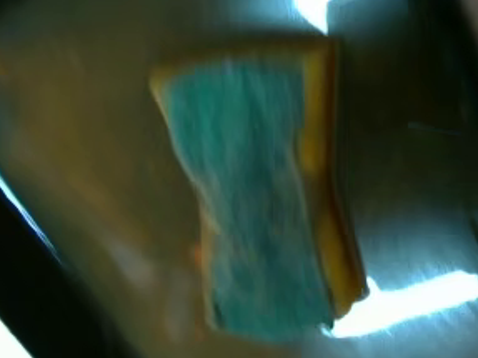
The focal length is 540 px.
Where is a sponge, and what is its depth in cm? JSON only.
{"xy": [245, 97], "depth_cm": 14.8}
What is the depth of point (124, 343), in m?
0.243
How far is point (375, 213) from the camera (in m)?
0.188
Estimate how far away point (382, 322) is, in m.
0.208
